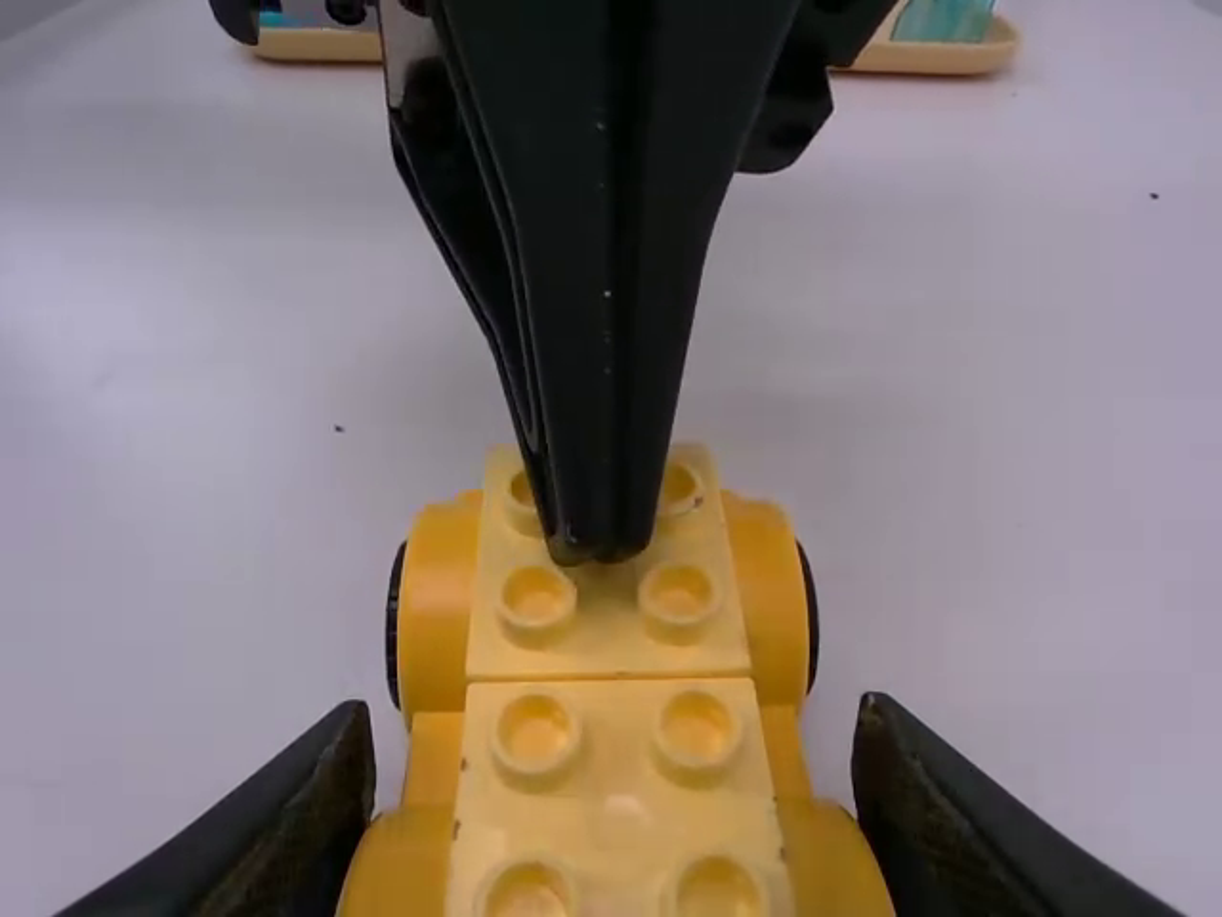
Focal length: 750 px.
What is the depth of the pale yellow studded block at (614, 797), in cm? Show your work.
Real size ≈ 3.0 cm
Edge pixels: (459, 797), (772, 797)
Apparent size = 772 - 459 = 313 px
Depth = focal length × real size / apparent size = 750 × 3.0 / 313 = 7.2 cm
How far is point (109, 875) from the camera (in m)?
0.102
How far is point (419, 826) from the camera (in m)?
0.074
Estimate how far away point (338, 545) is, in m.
0.144
